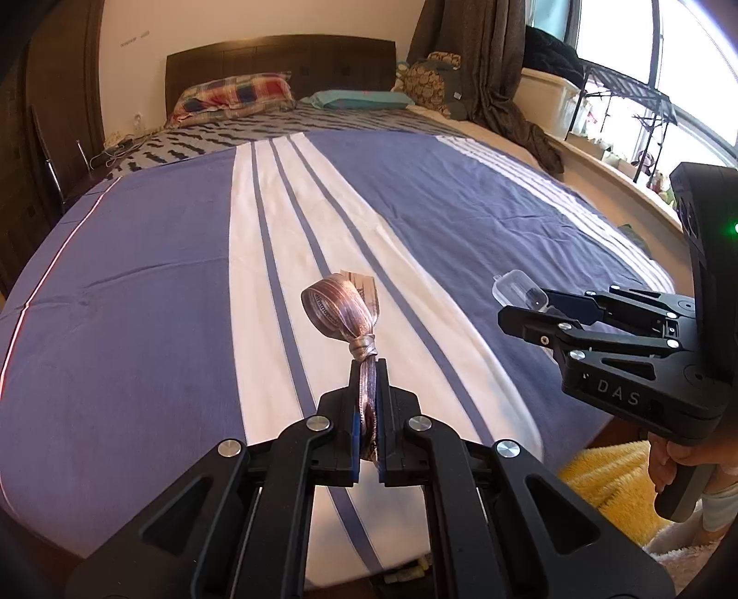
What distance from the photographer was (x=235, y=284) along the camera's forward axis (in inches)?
10.52

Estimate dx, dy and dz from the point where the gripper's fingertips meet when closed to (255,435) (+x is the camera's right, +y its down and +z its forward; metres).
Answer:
(-0.077, 0.058, 0.034)

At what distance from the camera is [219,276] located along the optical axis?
27.4 centimetres

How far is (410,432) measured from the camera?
73 mm

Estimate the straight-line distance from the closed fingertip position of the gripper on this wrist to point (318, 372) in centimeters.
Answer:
8.7

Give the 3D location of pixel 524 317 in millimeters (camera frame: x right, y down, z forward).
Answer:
(89, 12, 147)

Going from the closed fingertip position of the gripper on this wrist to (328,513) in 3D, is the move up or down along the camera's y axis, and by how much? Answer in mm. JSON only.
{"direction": "down", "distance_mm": 96}

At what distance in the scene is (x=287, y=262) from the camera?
11.70 inches

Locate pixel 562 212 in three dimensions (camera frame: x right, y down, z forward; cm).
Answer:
(43.8, -19.3, 52.2)

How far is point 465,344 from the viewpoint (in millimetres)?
227

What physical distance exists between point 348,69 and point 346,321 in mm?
1942

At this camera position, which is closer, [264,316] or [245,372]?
[245,372]

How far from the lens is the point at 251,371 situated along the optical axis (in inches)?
7.88

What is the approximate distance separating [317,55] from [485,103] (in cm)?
105.0

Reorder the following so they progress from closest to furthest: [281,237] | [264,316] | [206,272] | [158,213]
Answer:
[264,316], [206,272], [281,237], [158,213]

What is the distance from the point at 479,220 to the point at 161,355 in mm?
437

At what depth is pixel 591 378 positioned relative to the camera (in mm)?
83

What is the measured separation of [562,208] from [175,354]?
0.757m

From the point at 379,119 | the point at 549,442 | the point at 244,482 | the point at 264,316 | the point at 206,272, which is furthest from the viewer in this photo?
the point at 379,119

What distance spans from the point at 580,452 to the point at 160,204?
27.14 inches

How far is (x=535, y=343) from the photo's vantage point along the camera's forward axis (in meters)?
0.138

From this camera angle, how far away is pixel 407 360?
8.53 inches

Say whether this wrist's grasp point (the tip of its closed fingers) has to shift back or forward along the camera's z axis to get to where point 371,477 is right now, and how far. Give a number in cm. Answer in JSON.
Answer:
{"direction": "forward", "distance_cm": 2.1}

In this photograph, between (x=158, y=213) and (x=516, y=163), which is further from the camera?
(x=516, y=163)

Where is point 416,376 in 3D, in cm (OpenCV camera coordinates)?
(3.5, 5.9, 20.6)

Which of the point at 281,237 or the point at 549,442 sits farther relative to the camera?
the point at 281,237

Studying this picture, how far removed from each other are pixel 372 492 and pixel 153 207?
21.56 inches
